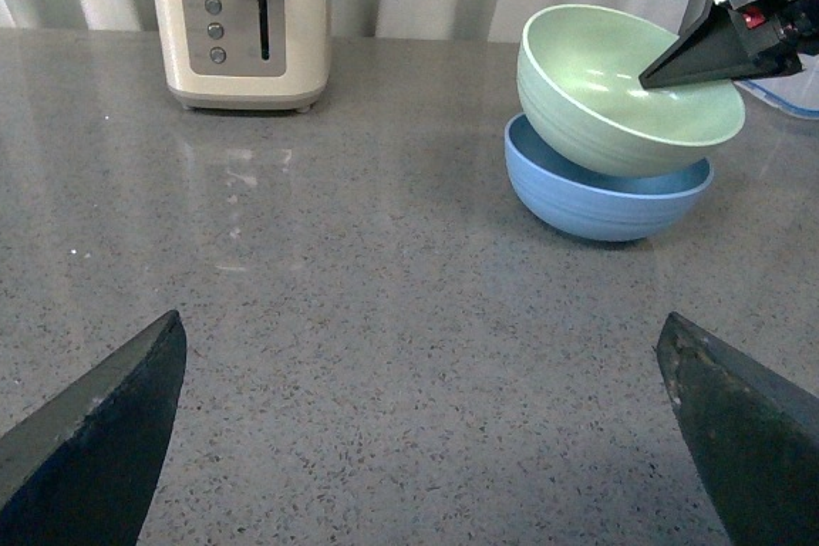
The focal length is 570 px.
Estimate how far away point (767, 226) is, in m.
0.404
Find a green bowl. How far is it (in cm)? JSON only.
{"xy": [583, 54], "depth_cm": 40.6}
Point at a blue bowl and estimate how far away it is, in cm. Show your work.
Location: (593, 205)
Edges: (507, 164), (689, 209)
Span in pixels = √((689 − 507)² + (209 − 164)²) = 187 px
Real span ≈ 11.1 cm
Depth = focal length × real span / span in pixels = 570 × 11.1 / 187 = 33.8 cm
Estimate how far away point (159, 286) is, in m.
0.326
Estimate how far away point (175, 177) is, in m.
0.434
